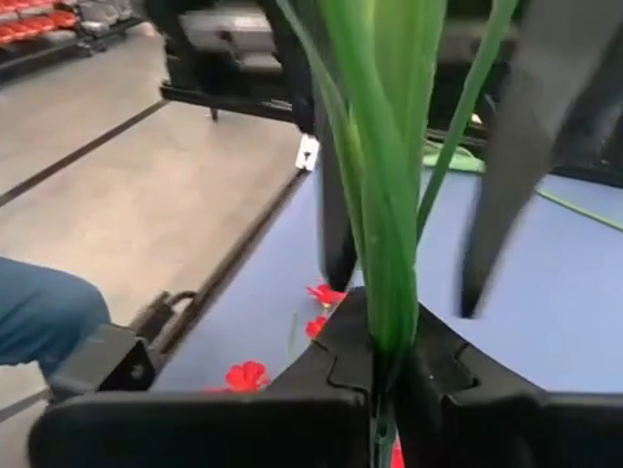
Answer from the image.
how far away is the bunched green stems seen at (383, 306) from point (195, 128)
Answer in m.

I'd say 2.49 m.

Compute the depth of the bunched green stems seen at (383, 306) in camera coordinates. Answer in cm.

It's roughly 8 cm from the lens.

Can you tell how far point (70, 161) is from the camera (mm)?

Estimated at 2110 mm.

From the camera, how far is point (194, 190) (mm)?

Looks like 1938 mm.

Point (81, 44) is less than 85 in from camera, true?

Nope.

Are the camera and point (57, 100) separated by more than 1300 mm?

Yep.

